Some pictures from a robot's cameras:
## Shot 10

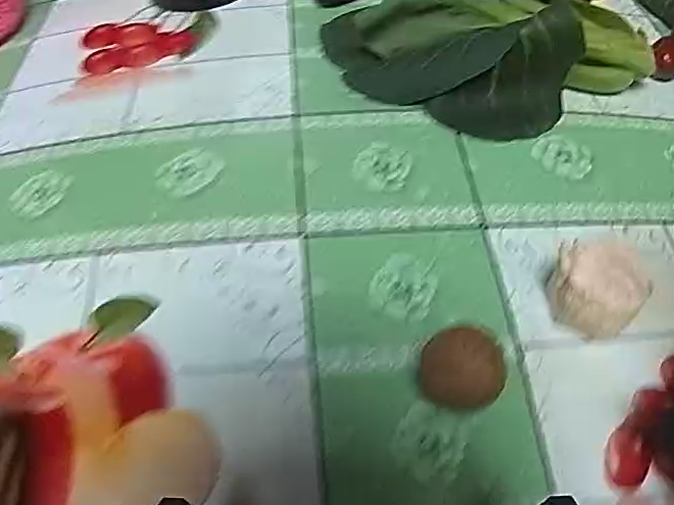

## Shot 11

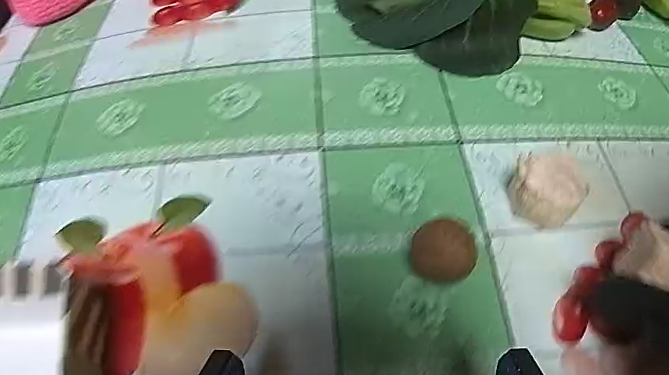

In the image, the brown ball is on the right.
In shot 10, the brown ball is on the right.
